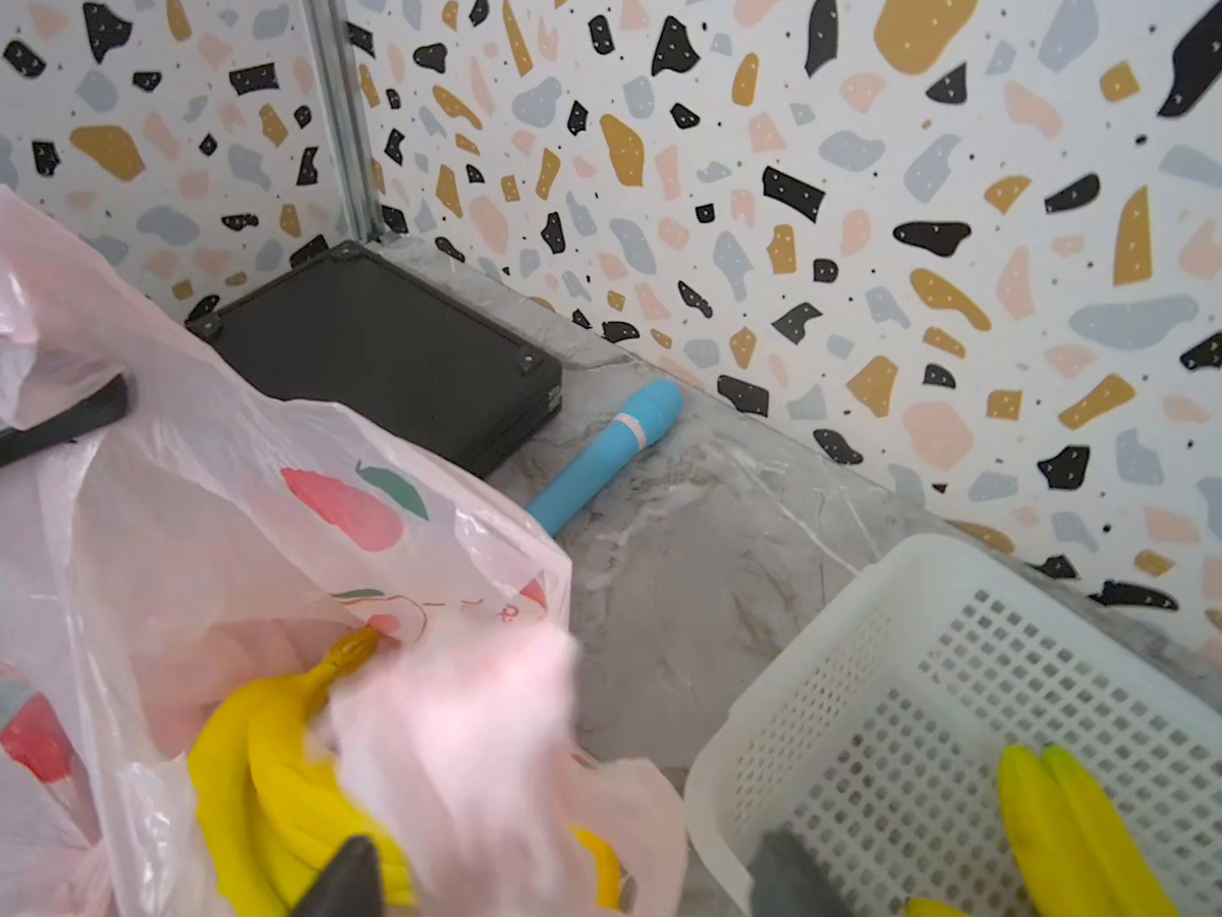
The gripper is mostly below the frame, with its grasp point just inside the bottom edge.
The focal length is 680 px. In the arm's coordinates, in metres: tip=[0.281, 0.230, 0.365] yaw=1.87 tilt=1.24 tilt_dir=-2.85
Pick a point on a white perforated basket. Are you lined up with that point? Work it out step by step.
White perforated basket: at (984, 634)
Going straight down, the gripper lands: below the picture
Gap right in the picture ~ 0.273 m
Gap up in the picture ~ 0.216 m
Picture right, in the arm's axes = (cos(yaw), sin(yaw)) = (cos(1.87), sin(1.87)) = (-0.295, 0.956)
Picture up, in the arm's axes = (-sin(yaw), cos(yaw)) = (-0.956, -0.295)
Move = gap right * picture right + gap up * picture up = 0.273 * (-0.295, 0.956) + 0.216 * (-0.956, -0.295) = (-0.287, 0.197) m
Target = tip + move = (0.281, 0.230) + (-0.287, 0.197) = (-0.006, 0.427) m
Distance to move = sqrt((-0.287)**2 + 0.197**2) = 0.348 m
Lined up (within 0.02 m)? 0.348 >= 0.02, so no
